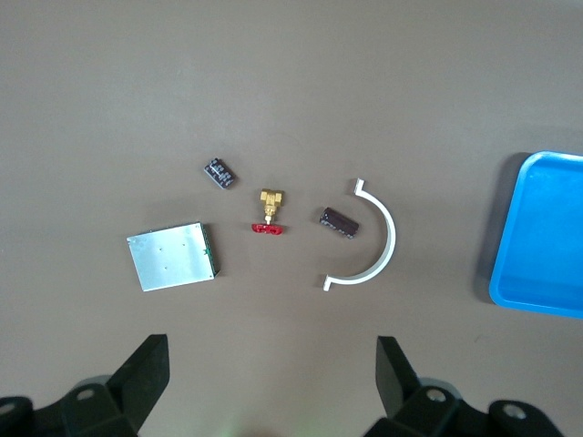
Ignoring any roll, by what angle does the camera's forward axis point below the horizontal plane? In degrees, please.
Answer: 79
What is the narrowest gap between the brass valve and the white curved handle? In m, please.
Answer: 0.112
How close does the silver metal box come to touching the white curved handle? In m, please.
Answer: 0.183
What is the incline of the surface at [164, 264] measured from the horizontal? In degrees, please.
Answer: 1
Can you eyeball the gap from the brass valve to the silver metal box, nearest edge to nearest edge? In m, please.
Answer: 0.101
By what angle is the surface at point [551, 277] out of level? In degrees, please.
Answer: 0
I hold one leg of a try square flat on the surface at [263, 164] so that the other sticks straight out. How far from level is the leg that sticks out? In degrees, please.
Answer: 90
